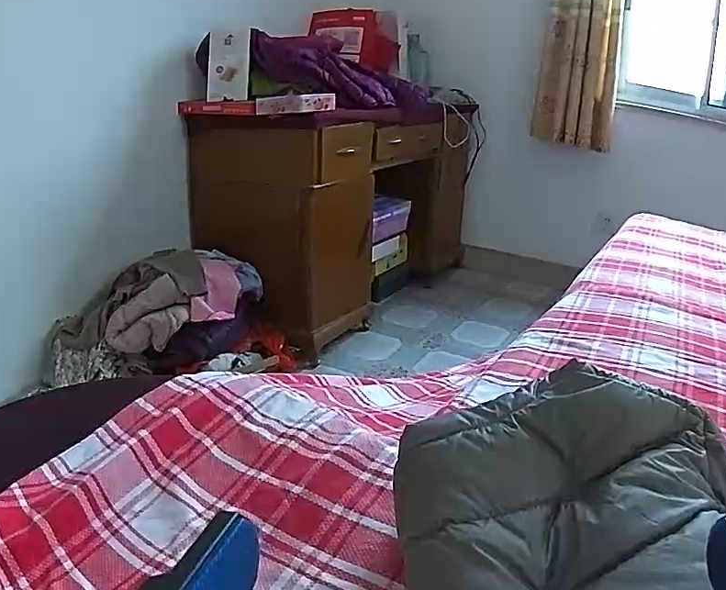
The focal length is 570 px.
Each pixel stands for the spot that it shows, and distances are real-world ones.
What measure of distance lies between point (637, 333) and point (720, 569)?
2.215 feet

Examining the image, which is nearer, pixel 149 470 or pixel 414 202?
pixel 149 470

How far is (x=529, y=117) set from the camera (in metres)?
2.26

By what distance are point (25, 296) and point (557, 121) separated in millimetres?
1984

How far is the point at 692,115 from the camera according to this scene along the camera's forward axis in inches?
75.00

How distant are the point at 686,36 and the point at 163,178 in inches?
80.77

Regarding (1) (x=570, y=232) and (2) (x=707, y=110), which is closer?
(2) (x=707, y=110)

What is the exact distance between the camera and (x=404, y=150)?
1.97 meters

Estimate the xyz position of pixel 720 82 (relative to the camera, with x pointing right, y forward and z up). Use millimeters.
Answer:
(1386, 1851, 922)

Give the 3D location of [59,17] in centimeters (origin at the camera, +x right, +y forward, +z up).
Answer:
(-87.3, 126.6, 76.8)

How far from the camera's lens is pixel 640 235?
1192 millimetres

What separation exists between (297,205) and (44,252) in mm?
758

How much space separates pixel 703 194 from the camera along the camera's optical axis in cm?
195.6

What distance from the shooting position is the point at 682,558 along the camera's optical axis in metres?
0.23

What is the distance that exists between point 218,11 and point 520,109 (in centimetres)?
130.4

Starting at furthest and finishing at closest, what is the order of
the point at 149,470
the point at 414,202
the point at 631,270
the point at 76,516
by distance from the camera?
the point at 414,202 → the point at 631,270 → the point at 149,470 → the point at 76,516

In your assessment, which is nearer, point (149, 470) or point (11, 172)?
point (149, 470)

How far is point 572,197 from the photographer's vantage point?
2275 millimetres

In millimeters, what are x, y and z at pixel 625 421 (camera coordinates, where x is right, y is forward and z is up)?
(159, 313, -76)

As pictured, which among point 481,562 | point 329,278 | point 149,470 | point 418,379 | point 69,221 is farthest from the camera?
point 329,278

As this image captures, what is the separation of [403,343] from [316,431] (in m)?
1.45

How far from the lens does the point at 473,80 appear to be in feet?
7.72

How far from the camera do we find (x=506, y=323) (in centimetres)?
206.1
